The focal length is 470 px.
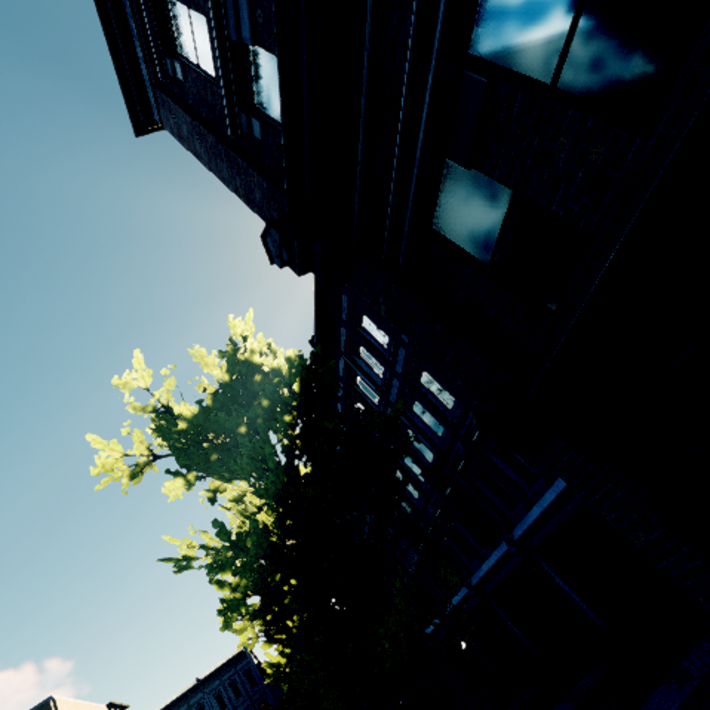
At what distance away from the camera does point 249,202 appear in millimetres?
8689

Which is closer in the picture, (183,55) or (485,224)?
(485,224)

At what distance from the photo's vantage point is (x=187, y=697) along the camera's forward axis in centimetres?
4210

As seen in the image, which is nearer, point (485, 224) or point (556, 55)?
point (556, 55)

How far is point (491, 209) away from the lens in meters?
5.04

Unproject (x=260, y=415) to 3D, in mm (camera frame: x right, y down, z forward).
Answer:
(-1843, 1182, 8868)

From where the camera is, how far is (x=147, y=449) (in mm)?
9056

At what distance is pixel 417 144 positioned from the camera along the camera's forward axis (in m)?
5.06

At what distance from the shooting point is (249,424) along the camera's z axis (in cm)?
880

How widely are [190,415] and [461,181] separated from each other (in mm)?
5863

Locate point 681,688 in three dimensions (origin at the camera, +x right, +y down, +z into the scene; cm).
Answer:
(551, 573, 852)

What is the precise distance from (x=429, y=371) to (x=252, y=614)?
827cm

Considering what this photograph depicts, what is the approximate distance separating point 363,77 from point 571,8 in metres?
2.14

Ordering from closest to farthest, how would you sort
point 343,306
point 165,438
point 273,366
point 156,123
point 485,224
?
point 485,224 < point 273,366 < point 165,438 < point 156,123 < point 343,306

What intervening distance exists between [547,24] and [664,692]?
10.6 metres

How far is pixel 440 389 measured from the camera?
48.1 ft

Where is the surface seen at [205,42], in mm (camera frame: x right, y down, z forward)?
(-2604, -5340, 8103)

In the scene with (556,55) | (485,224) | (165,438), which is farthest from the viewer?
(165,438)

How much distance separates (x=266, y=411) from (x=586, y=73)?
6.93 m

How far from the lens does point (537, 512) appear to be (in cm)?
1287

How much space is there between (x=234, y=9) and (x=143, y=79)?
16.8ft

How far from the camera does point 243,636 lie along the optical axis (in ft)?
81.4
